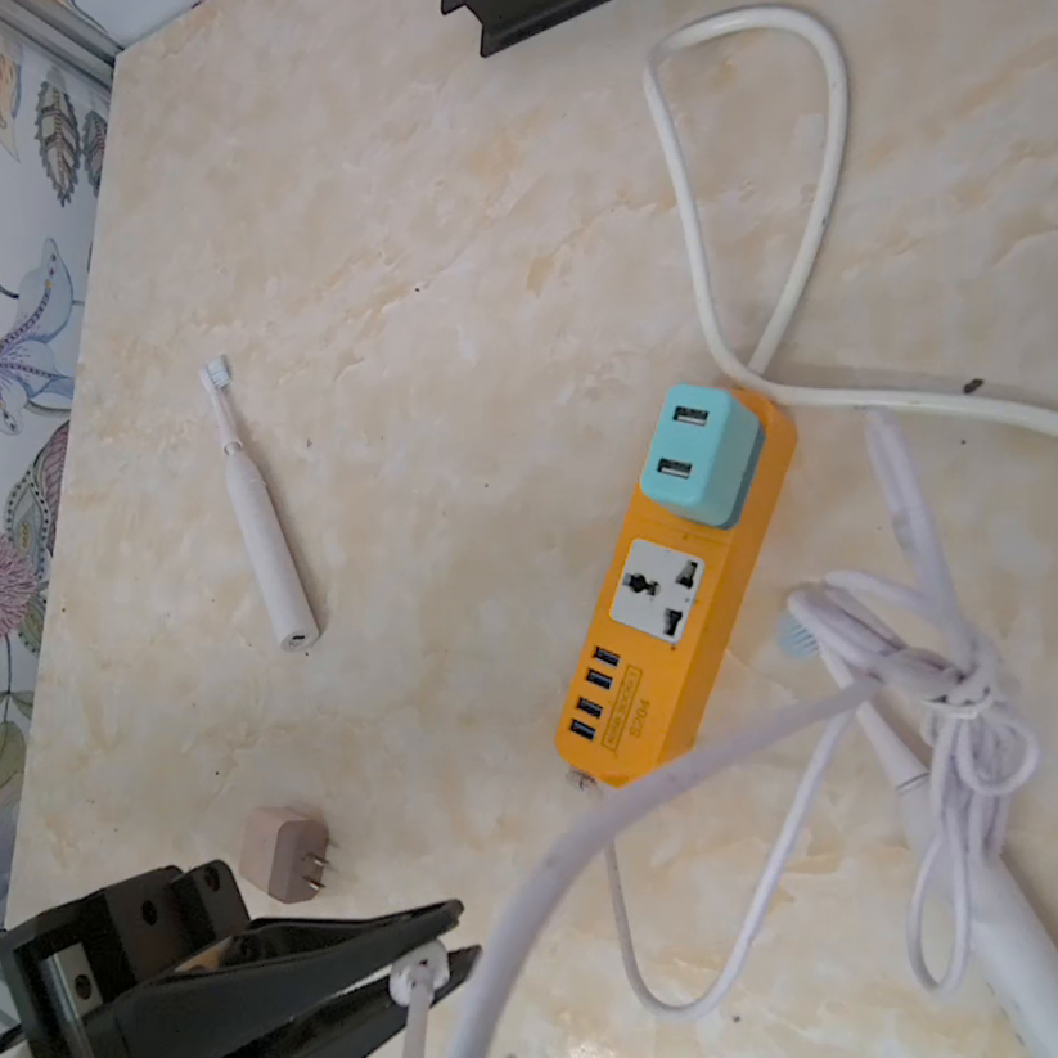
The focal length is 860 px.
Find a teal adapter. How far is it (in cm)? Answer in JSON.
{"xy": [703, 450], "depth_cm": 30.3}
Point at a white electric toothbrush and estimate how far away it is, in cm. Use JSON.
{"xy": [266, 541], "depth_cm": 52.7}
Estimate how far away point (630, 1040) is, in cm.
37.8
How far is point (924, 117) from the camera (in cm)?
33.8
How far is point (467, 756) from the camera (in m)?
0.45
